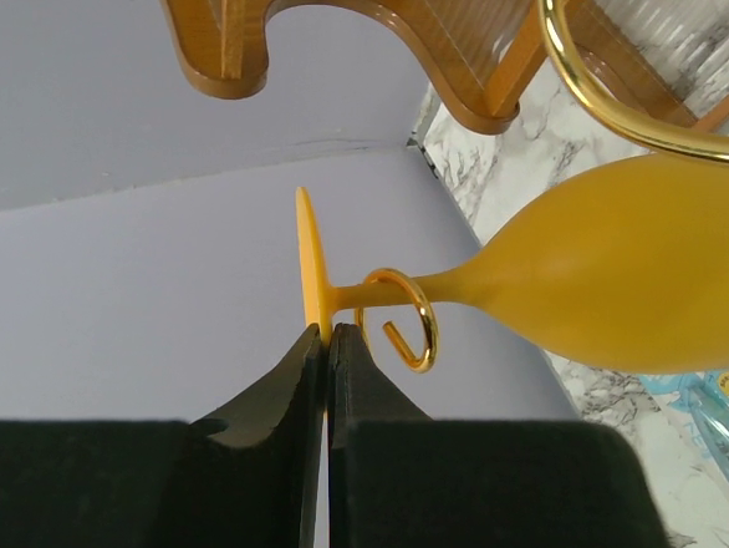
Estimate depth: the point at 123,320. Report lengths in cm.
The point at 123,320 sits about 45.5 centimeters away.
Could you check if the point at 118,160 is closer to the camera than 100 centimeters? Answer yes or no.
yes
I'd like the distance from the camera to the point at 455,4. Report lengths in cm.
Looks like 30.4 centimeters.
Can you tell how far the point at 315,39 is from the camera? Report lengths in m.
0.477 meters.
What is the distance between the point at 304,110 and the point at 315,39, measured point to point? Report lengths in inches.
Close to 3.4 inches.
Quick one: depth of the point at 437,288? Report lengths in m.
Roughly 0.151 meters from the viewpoint.
